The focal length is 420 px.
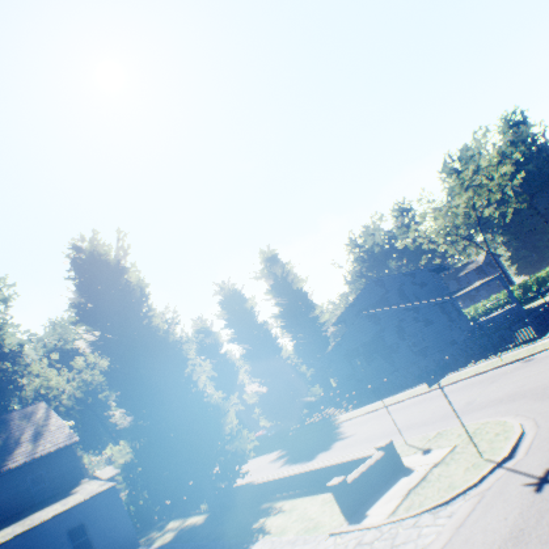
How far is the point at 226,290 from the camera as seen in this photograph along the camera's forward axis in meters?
40.6

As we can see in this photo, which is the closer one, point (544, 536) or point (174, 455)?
point (544, 536)

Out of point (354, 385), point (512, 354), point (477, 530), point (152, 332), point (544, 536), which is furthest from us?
point (354, 385)

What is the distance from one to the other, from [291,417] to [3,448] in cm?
2264

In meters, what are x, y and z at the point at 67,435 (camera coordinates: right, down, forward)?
(-13.68, 10.74, 25.32)

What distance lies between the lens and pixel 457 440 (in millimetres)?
12821

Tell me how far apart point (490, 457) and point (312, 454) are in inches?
548

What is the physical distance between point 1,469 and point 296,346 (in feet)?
149

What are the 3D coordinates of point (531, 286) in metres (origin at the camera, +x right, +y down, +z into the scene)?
(38.40, 2.61, 67.79)

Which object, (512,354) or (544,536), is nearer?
(544,536)

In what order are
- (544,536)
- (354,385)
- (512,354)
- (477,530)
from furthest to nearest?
(354,385) > (512,354) > (477,530) > (544,536)

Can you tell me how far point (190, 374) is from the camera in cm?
2038

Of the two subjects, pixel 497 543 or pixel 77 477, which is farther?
pixel 77 477

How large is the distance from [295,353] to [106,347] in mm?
45080

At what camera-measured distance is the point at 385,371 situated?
118 ft

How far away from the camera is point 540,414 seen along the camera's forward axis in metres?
12.1

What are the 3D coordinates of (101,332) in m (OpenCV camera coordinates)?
(-8.88, 3.06, 20.44)

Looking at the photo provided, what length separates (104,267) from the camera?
68.9 feet

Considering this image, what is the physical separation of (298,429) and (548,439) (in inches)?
1165

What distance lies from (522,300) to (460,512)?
173 feet

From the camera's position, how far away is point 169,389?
19429 mm

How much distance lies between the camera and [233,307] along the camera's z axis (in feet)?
132

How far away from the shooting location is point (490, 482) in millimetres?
9143
